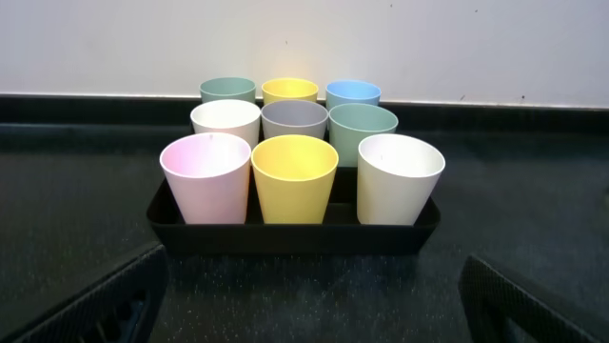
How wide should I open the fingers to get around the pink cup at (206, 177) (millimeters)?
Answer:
I'd estimate 64 millimeters.
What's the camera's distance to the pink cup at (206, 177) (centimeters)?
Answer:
The camera is 22.9 centimeters from the pink cup at (206, 177).
